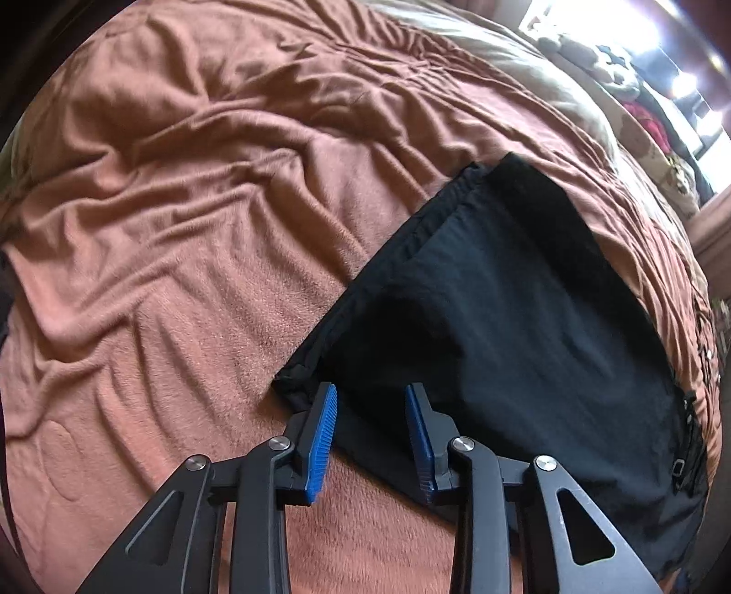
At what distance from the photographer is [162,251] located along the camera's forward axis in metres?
0.142

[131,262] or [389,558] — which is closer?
[389,558]

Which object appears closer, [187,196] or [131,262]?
[131,262]

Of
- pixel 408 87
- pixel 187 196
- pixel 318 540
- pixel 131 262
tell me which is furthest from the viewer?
pixel 408 87

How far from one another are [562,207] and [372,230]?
17.6cm

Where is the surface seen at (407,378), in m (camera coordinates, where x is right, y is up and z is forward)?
(0.021, -0.031, 0.140)

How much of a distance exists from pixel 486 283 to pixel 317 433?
0.136 meters

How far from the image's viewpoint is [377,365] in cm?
14.2

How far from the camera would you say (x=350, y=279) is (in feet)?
0.530

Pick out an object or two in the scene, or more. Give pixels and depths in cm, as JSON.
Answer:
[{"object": "bed", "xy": [183, 206], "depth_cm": 15.8}, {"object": "black pants", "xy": [503, 293], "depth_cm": 16.8}]

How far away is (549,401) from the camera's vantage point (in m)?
0.149

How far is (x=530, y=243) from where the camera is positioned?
18.7cm

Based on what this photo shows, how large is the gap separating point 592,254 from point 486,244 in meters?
0.116

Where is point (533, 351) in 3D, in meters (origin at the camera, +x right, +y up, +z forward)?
(0.109, -0.022, 0.160)

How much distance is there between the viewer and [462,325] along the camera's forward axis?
0.150 meters

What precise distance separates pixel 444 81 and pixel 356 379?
44.8 cm

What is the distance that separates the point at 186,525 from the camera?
42 mm

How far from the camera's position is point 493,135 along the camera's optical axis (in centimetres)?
21.8
